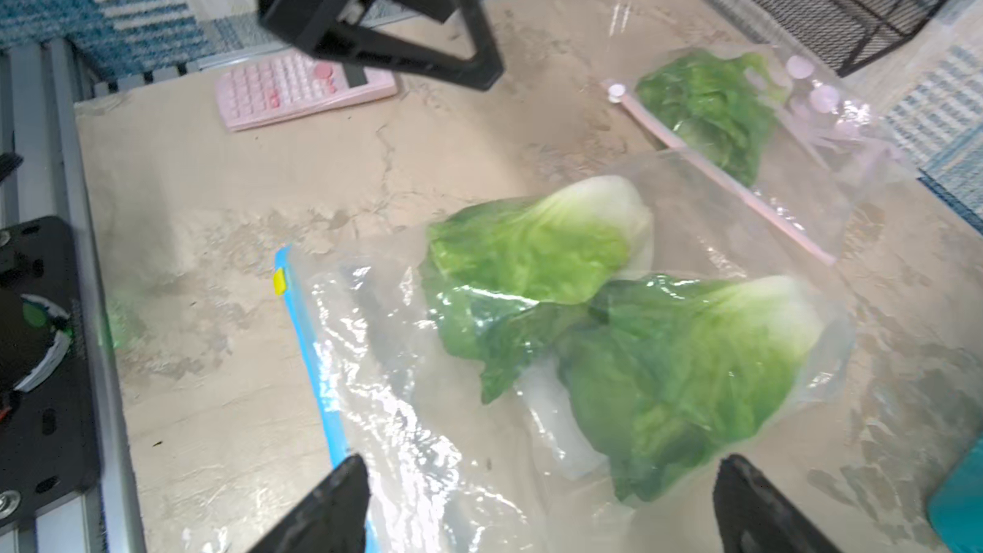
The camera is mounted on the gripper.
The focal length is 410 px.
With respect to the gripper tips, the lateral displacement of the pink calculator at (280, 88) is 25.6 cm to the left.
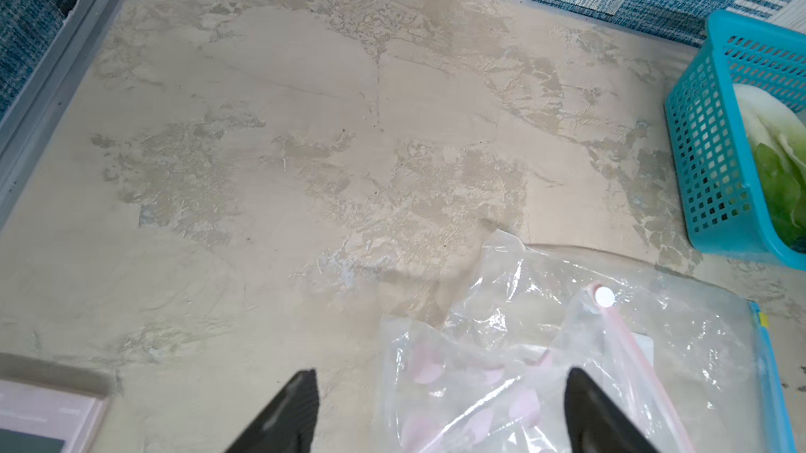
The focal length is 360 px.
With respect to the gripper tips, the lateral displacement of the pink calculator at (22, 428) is 26.2 cm to the left.
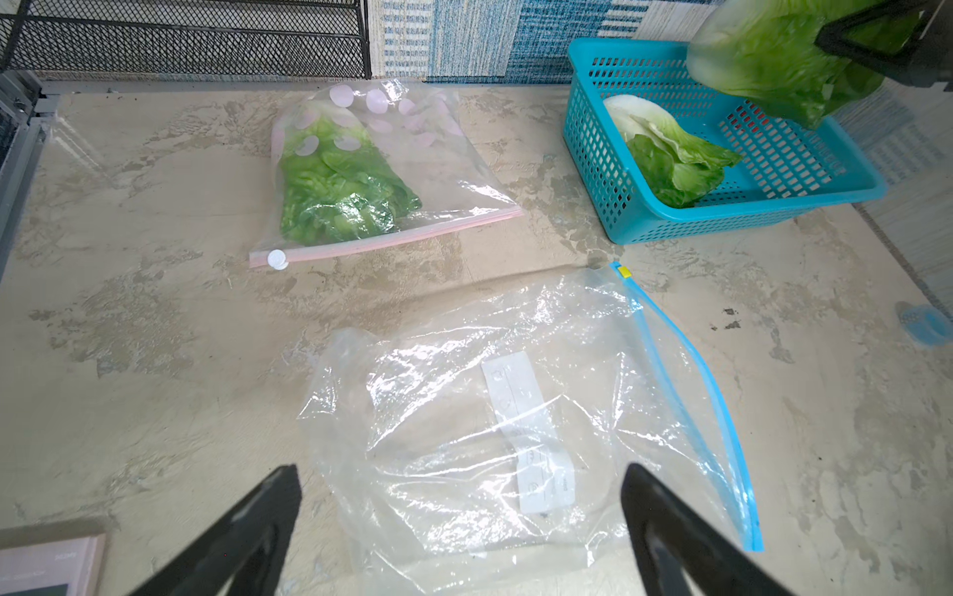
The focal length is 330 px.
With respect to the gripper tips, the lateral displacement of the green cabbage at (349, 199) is 10.0 cm to the left.
